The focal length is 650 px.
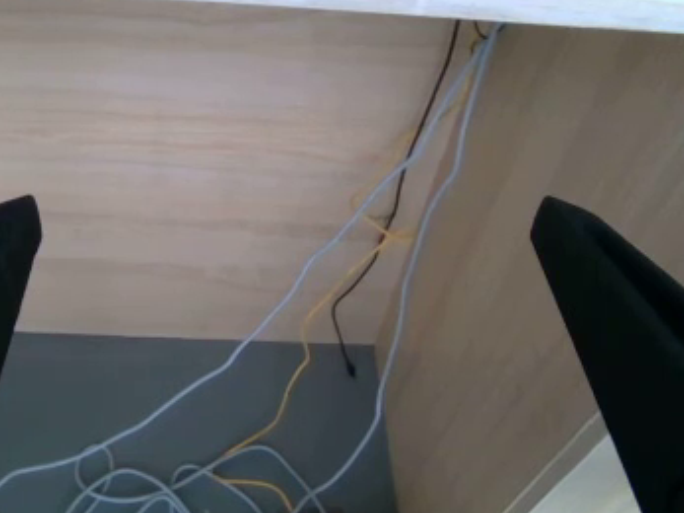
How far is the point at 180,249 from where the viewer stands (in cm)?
102.0

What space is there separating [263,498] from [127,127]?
2.034ft

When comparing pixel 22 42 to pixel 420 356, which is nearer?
pixel 22 42

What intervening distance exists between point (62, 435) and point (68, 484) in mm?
85

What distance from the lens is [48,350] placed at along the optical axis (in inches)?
44.15

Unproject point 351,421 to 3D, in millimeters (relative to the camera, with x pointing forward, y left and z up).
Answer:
(1154, -16, -287)

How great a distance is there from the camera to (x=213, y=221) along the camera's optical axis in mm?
985

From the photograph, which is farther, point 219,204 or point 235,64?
point 219,204

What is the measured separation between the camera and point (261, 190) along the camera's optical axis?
950 millimetres

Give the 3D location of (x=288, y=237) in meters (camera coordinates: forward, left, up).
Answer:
(1.031, 0.084, 0.030)

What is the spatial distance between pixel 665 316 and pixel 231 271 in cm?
99.2

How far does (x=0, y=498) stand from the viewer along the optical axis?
3.173 ft

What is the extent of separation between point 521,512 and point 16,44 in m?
0.776

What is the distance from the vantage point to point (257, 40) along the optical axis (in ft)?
2.550

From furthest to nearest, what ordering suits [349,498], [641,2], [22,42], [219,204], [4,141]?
[349,498] > [219,204] > [4,141] > [22,42] > [641,2]

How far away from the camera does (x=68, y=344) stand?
1137 millimetres

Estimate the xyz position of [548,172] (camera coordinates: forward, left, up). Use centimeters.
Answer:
(67.7, -20.3, 8.4)

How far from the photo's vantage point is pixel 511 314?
74.4 cm

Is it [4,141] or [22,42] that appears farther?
[4,141]

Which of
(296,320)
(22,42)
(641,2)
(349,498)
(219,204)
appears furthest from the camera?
(296,320)

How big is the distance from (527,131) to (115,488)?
806 mm

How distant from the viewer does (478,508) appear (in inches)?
31.71

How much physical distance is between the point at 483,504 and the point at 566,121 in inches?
17.51
